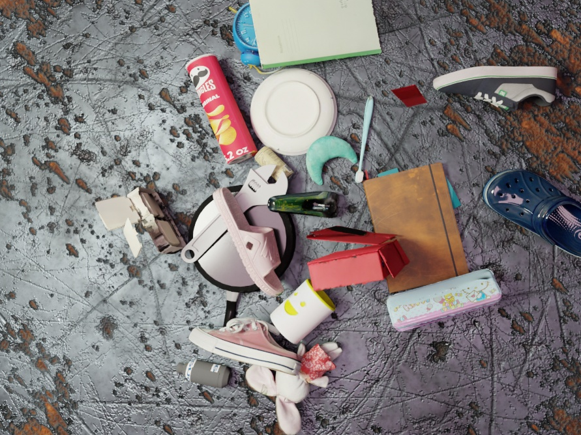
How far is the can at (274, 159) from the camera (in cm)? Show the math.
Edge pixels: (258, 150), (289, 177)
Actual size across the view ~ 8.4 cm
Size in the image = sqrt((289 - 258)**2 + (177 - 150)**2) = 41 px
Focal length ~ 600 px
Distance from the camera = focal length * actual size / size in the image = 600 * 8.4 / 41 = 122.9 cm
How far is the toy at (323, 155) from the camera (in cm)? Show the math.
Edge pixels: (308, 174), (352, 147)
Actual size across the view ~ 10.4 cm
Size in the image = sqrt((352 - 308)**2 + (174 - 147)**2) = 52 px
Distance from the camera = focal length * actual size / size in the image = 600 * 10.4 / 52 = 120.0 cm
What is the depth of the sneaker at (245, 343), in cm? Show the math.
Edge pixels: (191, 331), (301, 358)
Actual size across the view ~ 22.2 cm
Size in the image = sqrt((301 - 191)**2 + (358 - 331)**2) = 113 px
Distance from the camera = focal length * actual size / size in the image = 600 * 22.2 / 113 = 117.9 cm
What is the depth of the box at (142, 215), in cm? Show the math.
Edge pixels: (135, 187), (172, 253)
Actual size across the view ~ 14.8 cm
Size in the image = sqrt((172 - 135)**2 + (253 - 187)**2) = 76 px
Distance from the camera = focal length * actual size / size in the image = 600 * 14.8 / 76 = 116.8 cm
